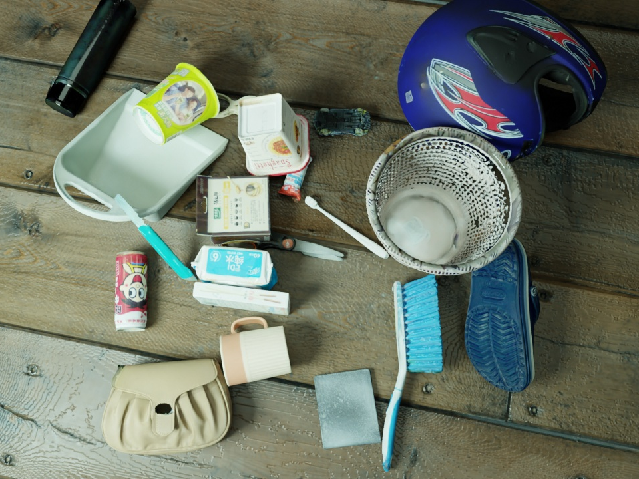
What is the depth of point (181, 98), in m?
1.018
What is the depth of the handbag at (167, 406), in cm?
98.2
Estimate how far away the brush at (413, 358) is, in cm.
100.4
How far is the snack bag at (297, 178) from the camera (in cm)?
109.9
